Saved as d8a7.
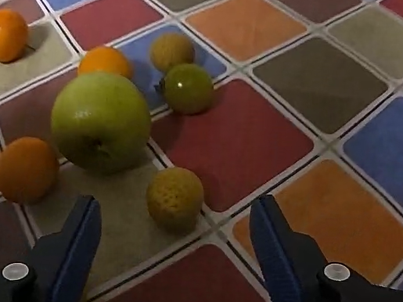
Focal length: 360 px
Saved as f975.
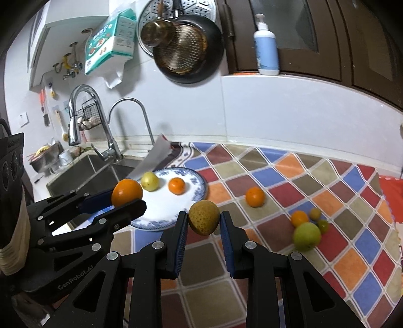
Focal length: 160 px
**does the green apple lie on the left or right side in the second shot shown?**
Right.

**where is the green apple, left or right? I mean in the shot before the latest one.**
Left.

